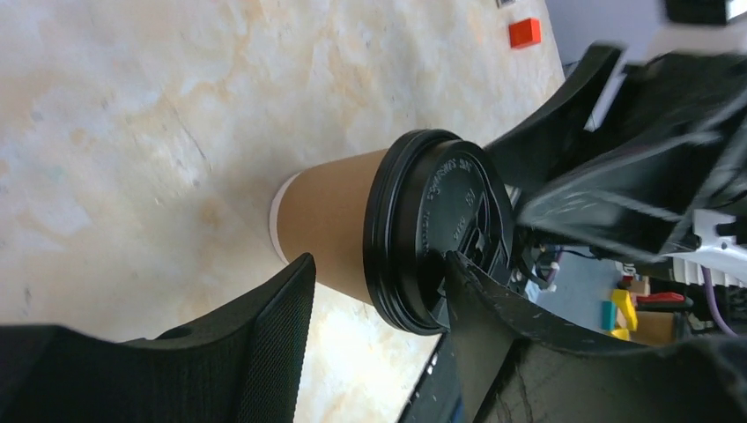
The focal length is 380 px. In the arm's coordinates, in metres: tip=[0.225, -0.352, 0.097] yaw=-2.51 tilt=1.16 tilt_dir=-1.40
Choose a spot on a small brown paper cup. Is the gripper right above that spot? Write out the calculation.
Small brown paper cup: pixel (330, 225)
Spot straight below the gripper: (379, 261)
Error right in the image ≈ -0.007 m
Error up in the image ≈ 0.014 m
Image right, in the arm's axes = (cos(yaw), sin(yaw)) = (cos(-2.51), sin(-2.51)) = (-0.807, -0.590)
Image up, in the arm's axes = (-sin(yaw), cos(yaw)) = (0.590, -0.807)
Move = error right · image right + error up · image up = -0.007 · (-0.807, -0.590) + 0.014 · (0.590, -0.807) = (0.014, -0.007) m
Target = tip + move = (0.225, -0.352) + (0.014, -0.007) = (0.239, -0.359) m
Length of the move = √(0.014² + (-0.007)²) = 0.016 m
Lined up (within 0.02 m)? 0.016 < 0.02, so yes
